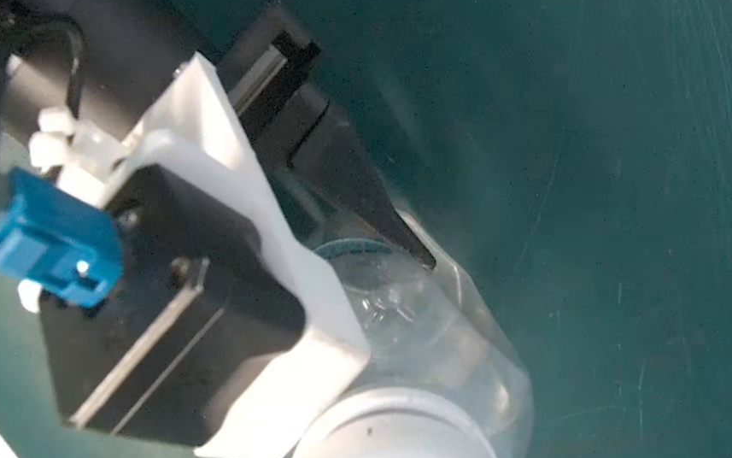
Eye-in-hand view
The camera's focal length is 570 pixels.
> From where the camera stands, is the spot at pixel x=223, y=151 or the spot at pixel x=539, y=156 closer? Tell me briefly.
The spot at pixel x=223, y=151 is the nearer one.
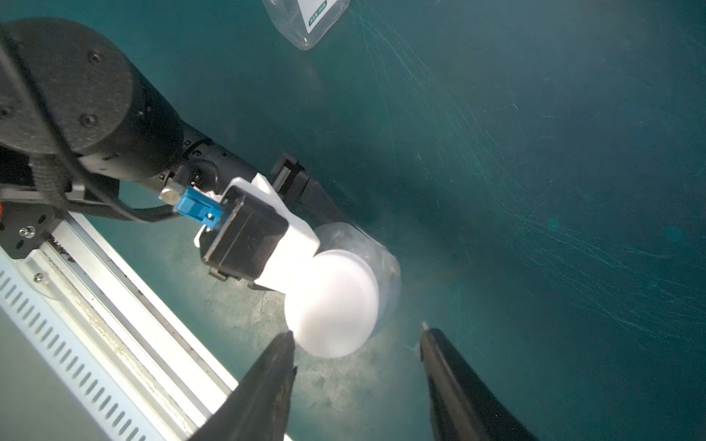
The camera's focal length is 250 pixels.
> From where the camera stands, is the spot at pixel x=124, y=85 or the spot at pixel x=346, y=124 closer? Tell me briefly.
The spot at pixel x=124, y=85 is the nearer one.
